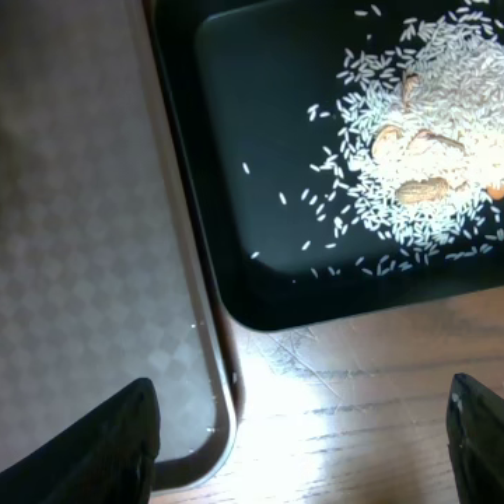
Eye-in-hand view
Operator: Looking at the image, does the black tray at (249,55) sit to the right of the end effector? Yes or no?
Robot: no
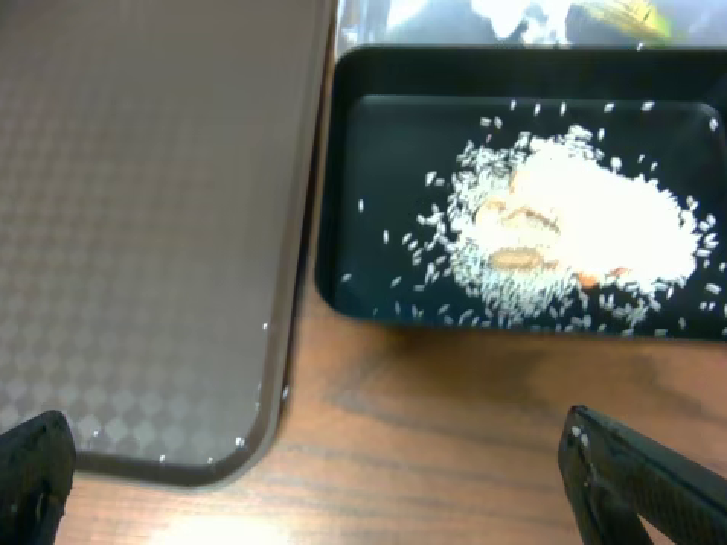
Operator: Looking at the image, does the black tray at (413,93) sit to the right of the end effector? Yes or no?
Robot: yes
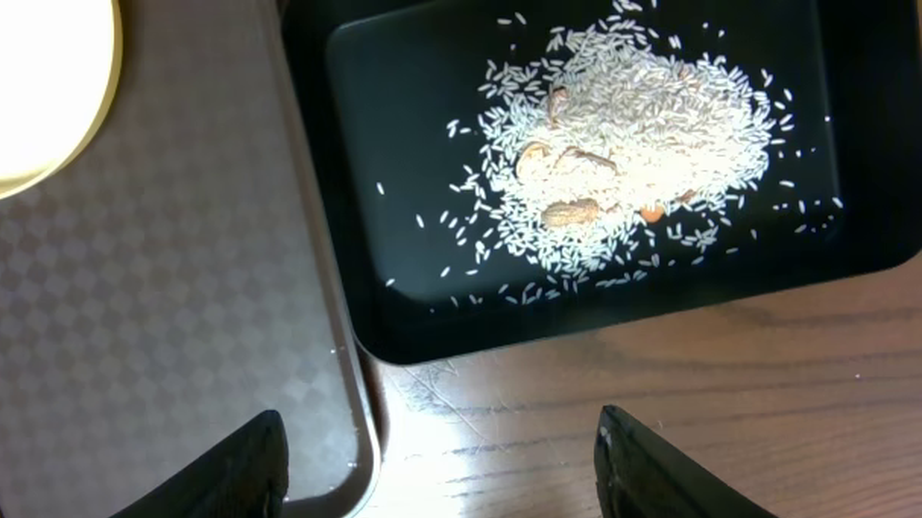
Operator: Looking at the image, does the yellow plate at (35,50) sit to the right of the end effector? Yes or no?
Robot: no
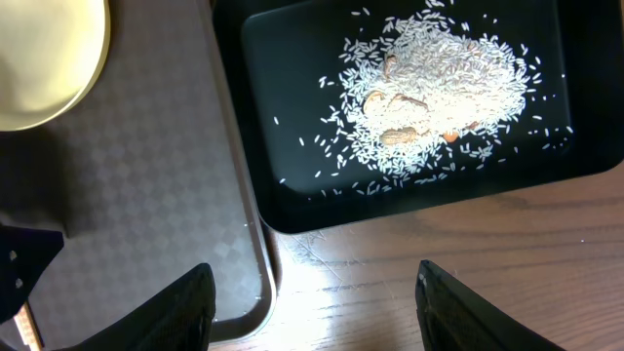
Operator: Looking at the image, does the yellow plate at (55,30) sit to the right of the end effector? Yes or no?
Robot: no
